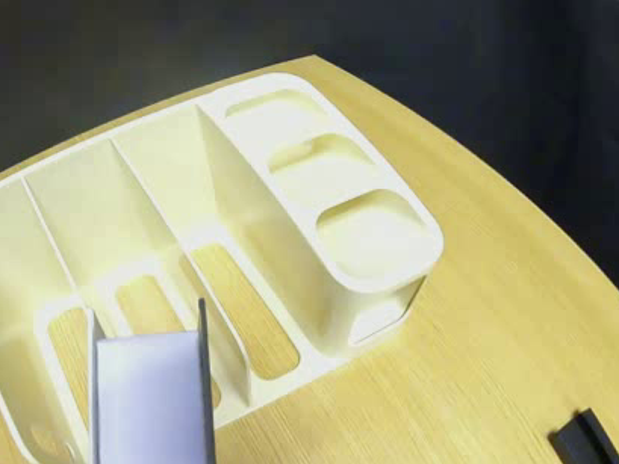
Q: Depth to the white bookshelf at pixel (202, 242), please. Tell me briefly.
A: Maybe 19.8 inches.
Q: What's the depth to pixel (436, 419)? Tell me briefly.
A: Maybe 15.4 inches.
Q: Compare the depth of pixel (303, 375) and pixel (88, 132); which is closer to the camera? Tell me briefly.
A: It looks like pixel (303, 375) is nearer.
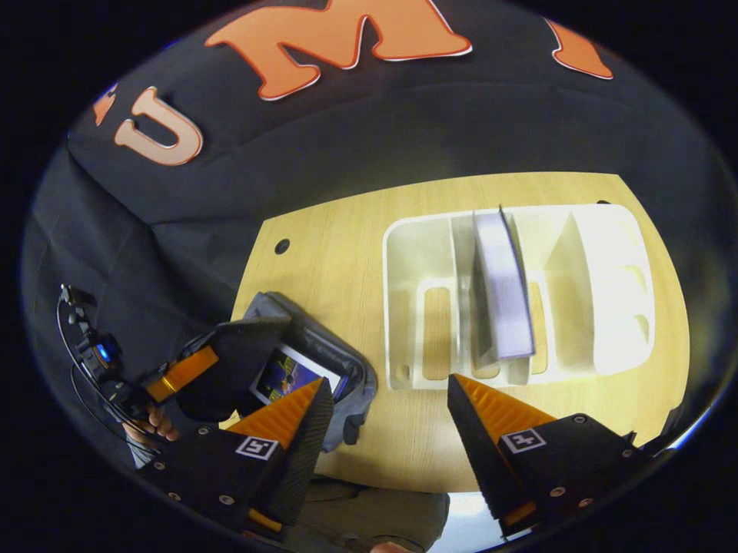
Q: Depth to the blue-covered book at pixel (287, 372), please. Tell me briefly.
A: Maybe 17.2 inches.
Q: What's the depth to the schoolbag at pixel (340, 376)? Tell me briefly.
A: Maybe 15.5 inches.
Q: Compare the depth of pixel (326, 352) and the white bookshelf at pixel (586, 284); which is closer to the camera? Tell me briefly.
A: It looks like the white bookshelf at pixel (586, 284) is nearer.
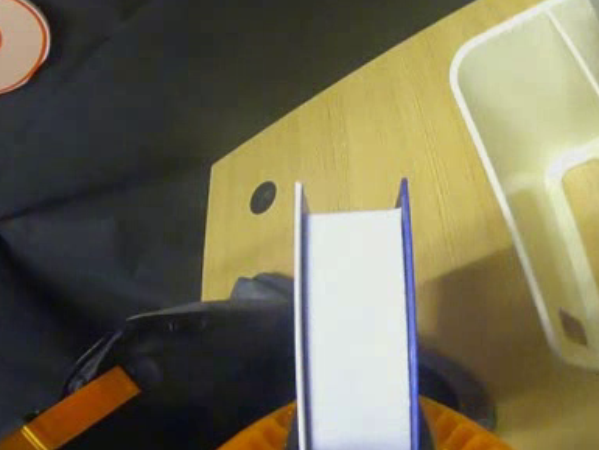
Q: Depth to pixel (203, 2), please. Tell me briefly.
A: Maybe 21.4 inches.
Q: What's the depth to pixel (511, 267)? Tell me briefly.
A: Maybe 17.2 inches.
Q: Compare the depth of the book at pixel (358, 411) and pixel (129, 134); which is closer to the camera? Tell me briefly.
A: It looks like the book at pixel (358, 411) is nearer.
